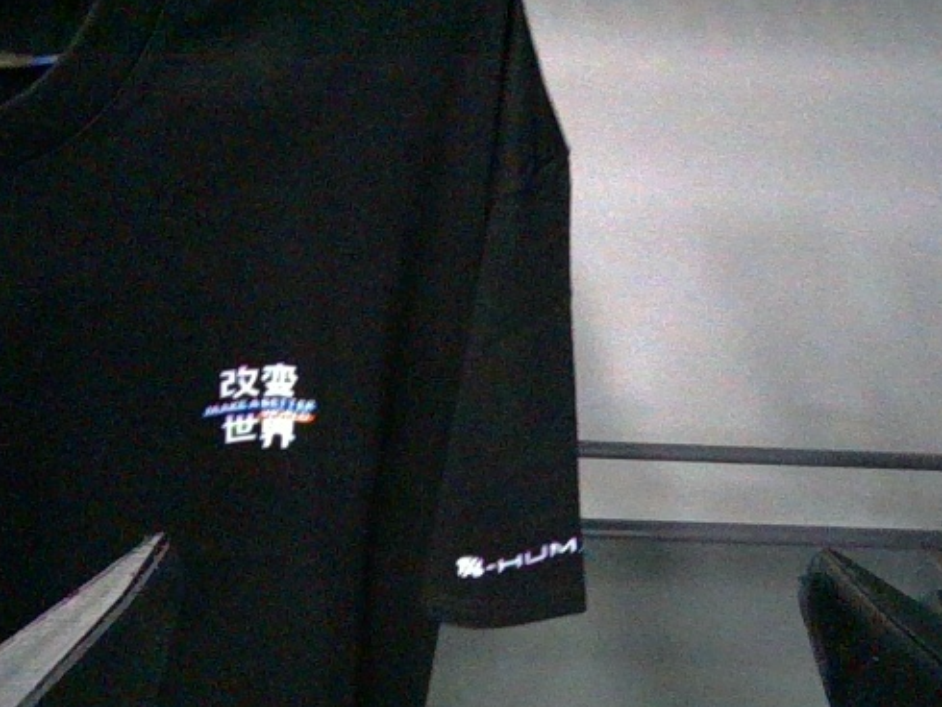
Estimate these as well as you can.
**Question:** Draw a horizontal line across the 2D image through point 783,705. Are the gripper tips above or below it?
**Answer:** The gripper tips appear above point 783,705 in the 2D image.

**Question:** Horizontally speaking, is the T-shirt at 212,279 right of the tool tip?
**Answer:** No.

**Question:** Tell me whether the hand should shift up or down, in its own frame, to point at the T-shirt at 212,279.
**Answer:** Move the gripper down.

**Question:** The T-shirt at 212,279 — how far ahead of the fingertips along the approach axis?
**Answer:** Looks like 23.4 centimeters.

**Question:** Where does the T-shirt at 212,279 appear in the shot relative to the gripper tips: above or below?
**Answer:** The T-shirt at 212,279 appears above the gripper tips in the shot.

